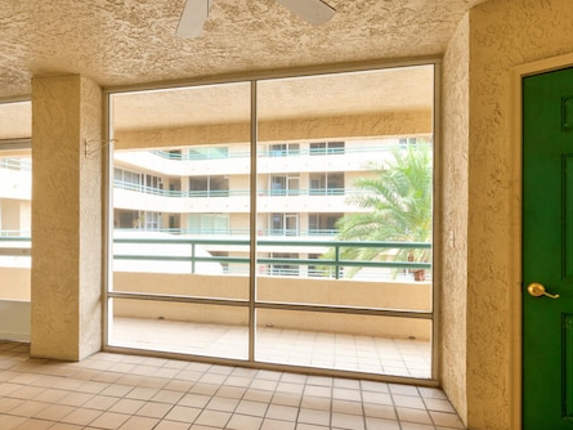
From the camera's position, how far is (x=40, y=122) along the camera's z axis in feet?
10.6

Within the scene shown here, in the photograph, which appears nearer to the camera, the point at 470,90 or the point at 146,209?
the point at 470,90

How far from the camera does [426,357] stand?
12.6 feet

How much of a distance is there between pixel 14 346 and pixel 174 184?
13.6ft

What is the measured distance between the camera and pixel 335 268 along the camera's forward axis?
4859 mm

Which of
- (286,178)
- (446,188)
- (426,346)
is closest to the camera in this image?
(446,188)

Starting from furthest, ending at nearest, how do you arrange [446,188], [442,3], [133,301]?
[133,301], [446,188], [442,3]

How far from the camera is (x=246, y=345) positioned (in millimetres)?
3987

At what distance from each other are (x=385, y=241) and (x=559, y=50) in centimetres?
289

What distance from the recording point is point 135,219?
19.1 feet

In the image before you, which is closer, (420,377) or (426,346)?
(420,377)

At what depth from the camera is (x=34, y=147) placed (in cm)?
324

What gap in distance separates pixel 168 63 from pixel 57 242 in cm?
192

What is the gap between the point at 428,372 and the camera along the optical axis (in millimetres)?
3422

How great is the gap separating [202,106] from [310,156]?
2.66m

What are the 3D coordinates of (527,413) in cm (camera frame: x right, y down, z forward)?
(138, 116, 234)

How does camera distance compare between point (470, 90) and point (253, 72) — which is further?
point (253, 72)

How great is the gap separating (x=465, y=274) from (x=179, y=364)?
2.45m

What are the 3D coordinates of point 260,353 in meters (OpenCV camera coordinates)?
(-0.28, 1.39, 3.70)

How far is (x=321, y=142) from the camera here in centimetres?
528

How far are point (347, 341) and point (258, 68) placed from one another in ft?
9.87

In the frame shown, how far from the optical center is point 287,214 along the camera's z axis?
6060 millimetres

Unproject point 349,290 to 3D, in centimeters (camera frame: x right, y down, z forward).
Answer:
(75, 93, 469)
